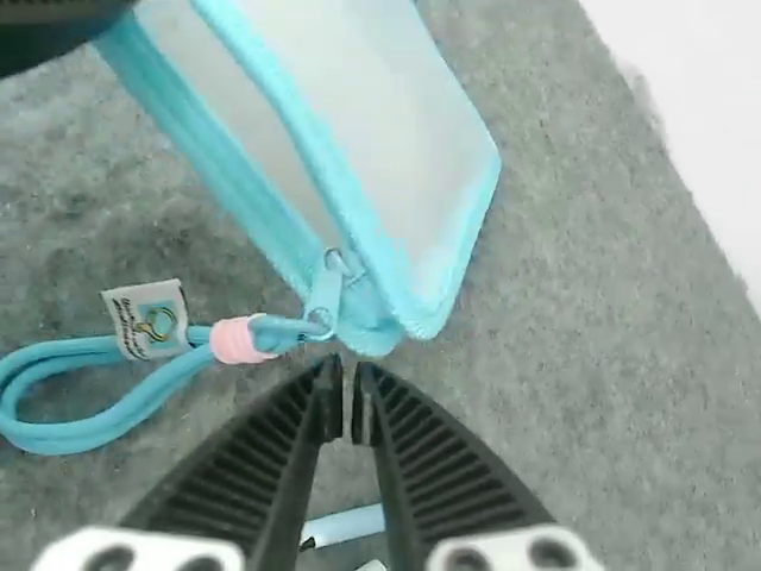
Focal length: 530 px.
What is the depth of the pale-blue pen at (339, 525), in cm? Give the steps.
Actual size: about 1.2 cm
Edge pixels: (337, 513), (344, 542)
Size in the image = sqrt((344 - 337)^2 + (542 - 513)^2) = 30 px
Depth = focal length * actual size / size in the image = 530 * 1.2 / 30 = 21.2 cm
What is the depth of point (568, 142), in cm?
35.2
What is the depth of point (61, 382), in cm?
19.9
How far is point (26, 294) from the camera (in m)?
0.202
